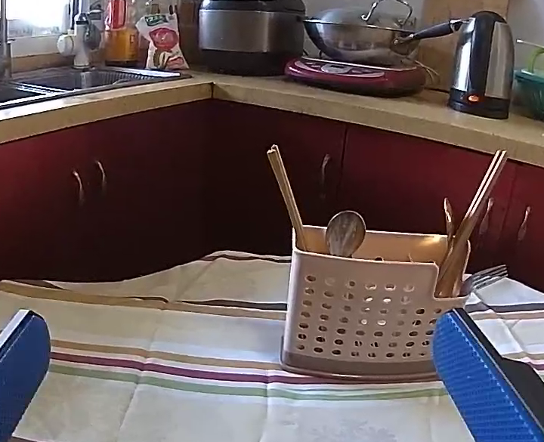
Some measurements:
Is the camera more than 800 millimetres away from pixel (248, 238)? Write 1 for yes and 0 for no.

1

Is pixel (56, 51) nearer to the camera than pixel (298, 111), or the other way round?

Weighing pixel (298, 111) against pixel (56, 51) for camera distance, the nearer is pixel (298, 111).

please estimate depth for pixel (54, 18)
A rough figure will do.

In camera coordinates, pixel (54, 18) has a depth of 1285 millimetres.

Roughly how far is pixel (298, 111) from pixel (107, 32) in the actual scene? A rough figure will do.

Pixel (298, 111) and pixel (107, 32) are 695 millimetres apart.

